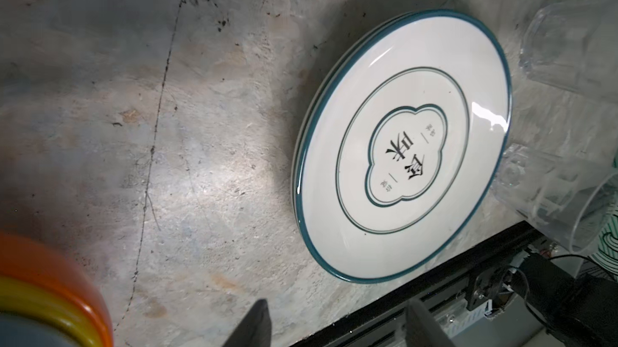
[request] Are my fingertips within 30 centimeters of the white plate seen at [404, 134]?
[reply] yes
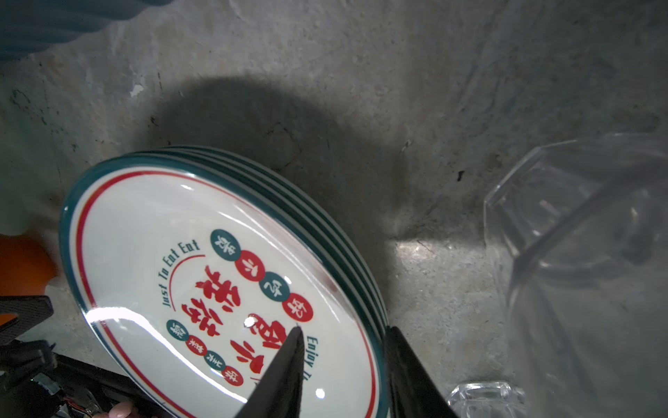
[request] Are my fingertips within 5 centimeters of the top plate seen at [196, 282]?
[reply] no
